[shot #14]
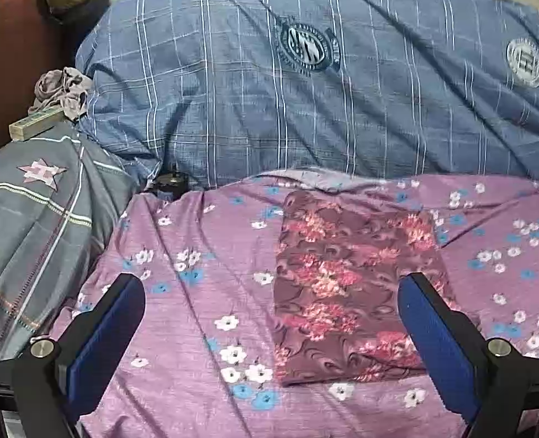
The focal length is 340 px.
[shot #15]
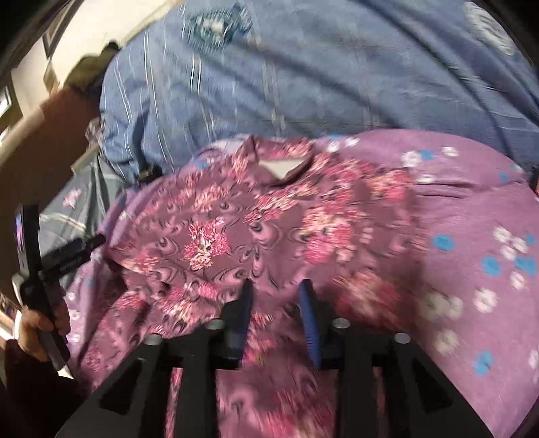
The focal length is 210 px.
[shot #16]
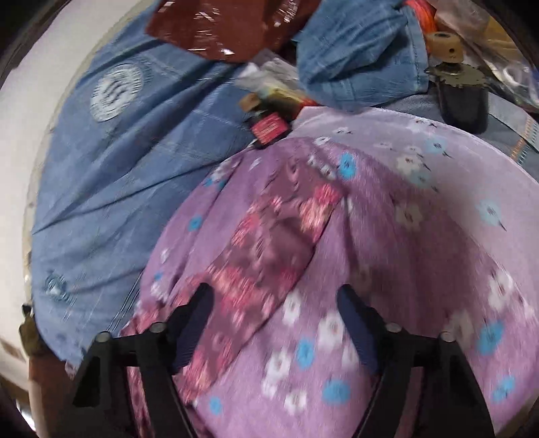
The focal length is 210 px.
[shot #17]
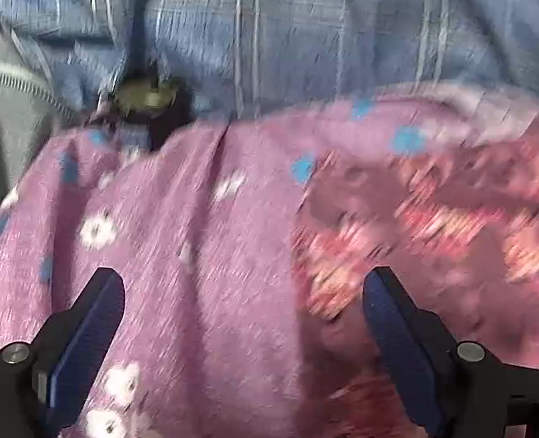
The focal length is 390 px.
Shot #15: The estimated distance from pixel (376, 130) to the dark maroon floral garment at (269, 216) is 8.8in.
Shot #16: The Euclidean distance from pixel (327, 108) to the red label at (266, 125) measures 3.6in.
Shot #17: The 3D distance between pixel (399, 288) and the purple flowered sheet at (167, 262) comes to 5.7in.
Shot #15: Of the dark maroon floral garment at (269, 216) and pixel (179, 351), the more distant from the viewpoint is the dark maroon floral garment at (269, 216).
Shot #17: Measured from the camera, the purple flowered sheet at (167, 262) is 8.4in away.
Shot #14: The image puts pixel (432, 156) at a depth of 24.5in.
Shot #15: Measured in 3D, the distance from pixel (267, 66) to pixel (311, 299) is 13.7in.
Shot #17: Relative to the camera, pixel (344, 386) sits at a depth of 6.5in.
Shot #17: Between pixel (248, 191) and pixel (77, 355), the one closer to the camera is pixel (77, 355).
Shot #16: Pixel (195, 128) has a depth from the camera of 11.9in.
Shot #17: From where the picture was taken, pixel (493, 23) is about 8.8in away.
